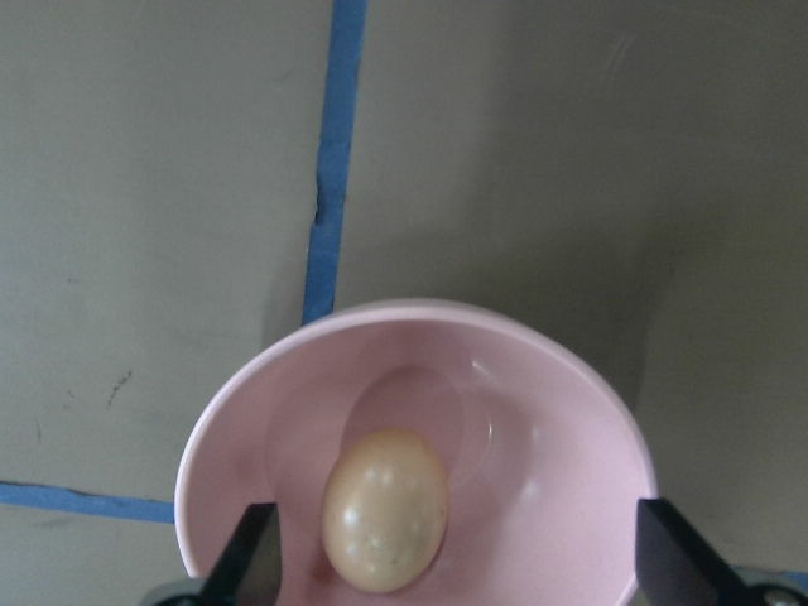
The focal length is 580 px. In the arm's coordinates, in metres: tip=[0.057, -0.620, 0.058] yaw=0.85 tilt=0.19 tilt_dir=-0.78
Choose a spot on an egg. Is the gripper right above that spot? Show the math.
Egg: at (385, 509)
Going straight down, the gripper lands at: (443, 421)
Gap right in the image ≈ -0.019 m
Gap up in the image ≈ -0.019 m
Image right, in the arm's axes = (cos(yaw), sin(yaw)) = (cos(0.85), sin(0.85)) = (0.660, 0.751)
Image up, in the arm's axes = (-sin(yaw), cos(yaw)) = (-0.751, 0.660)
Move = gap right × image right + gap up × image up = -0.019 × (0.660, 0.751) + (-0.019) × (-0.751, 0.660) = (0.002, -0.027) m
Target = tip + move = (0.057, -0.620) + (0.002, -0.027) = (0.059, -0.647) m
Length of the move = √(0.002² + (-0.027)²) = 0.027 m
Lined up (within 0.02 m)? 0.027 ≥ 0.02, so no
